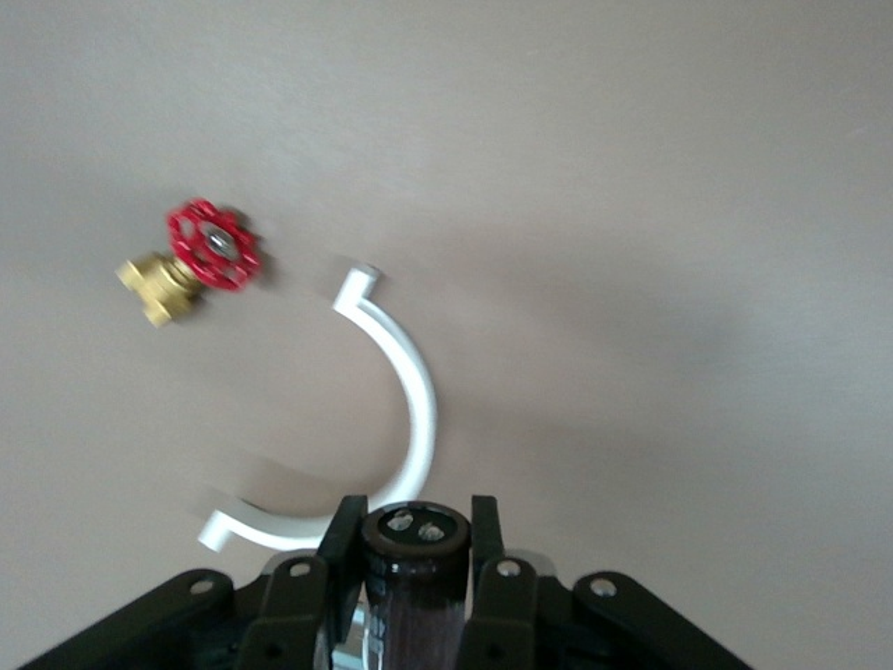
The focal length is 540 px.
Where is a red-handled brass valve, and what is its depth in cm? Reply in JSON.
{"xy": [215, 254], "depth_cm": 27.3}
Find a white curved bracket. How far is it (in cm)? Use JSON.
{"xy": [283, 533], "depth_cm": 33.1}
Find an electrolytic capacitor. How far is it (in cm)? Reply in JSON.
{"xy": [416, 540], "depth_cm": 13.5}
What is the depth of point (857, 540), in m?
0.34
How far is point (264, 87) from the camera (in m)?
0.29
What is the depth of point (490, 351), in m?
0.32
